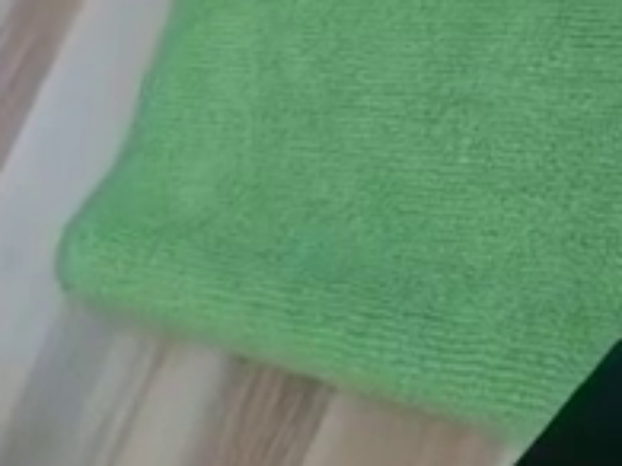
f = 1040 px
> Answer this for the image: pixel (585, 426) closer to the camera than pixel (508, 20)?
yes
> What is the distance between pixel (148, 215) and pixel (585, 426), measured point to point?
I get 21.7 centimeters.
> How far away from the viewer does pixel (141, 55) sit?
Around 30.4 centimeters.
> How far off is pixel (435, 218) from pixel (141, 55)?
That's roughly 10.9 centimeters.
> Checking: how far is pixel (151, 266) from my camera right now?
28.1 centimeters.
> Between pixel (508, 20) and pixel (151, 266), what's the distance?
11.1 centimeters
> For pixel (148, 215) and pixel (435, 218), which is farther from the camera?
Farther: pixel (148, 215)
